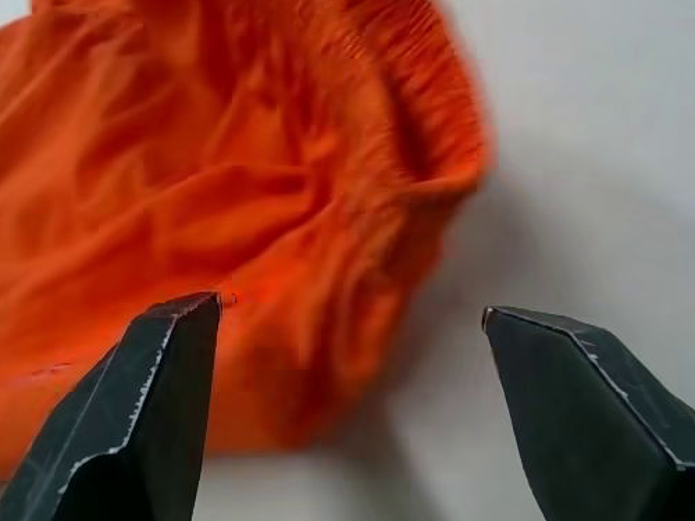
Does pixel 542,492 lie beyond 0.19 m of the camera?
no

